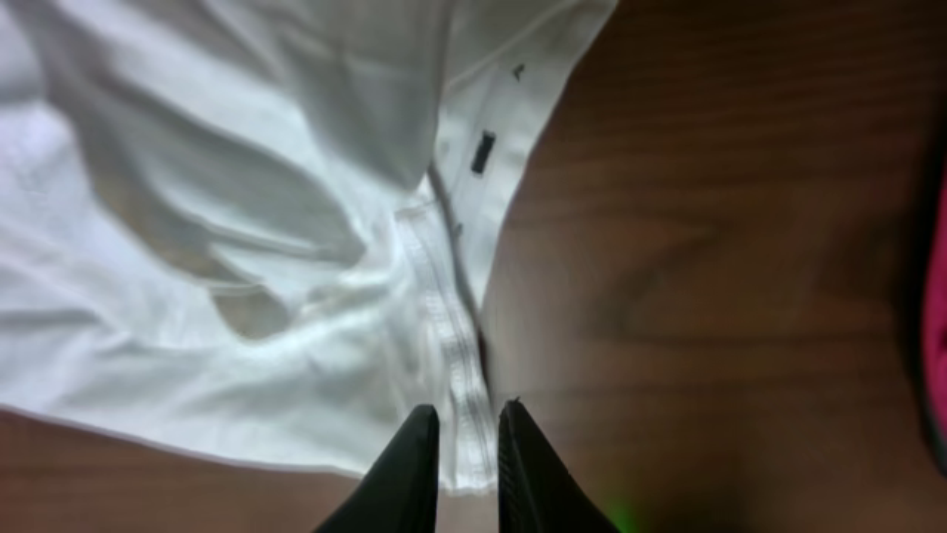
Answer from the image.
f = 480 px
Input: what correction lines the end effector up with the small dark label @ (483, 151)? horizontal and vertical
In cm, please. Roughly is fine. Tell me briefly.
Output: Move 0 cm to the right and 4 cm up.
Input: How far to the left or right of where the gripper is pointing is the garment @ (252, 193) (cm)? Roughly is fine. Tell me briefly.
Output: Approximately 7 cm to the left.
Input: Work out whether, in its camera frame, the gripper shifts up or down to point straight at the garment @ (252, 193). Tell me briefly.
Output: Camera frame says up.
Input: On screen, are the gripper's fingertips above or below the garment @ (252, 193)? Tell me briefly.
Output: In the camera image, the gripper's fingertips are below the garment @ (252, 193).
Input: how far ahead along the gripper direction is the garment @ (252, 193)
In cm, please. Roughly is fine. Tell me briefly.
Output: Close to 9 cm.
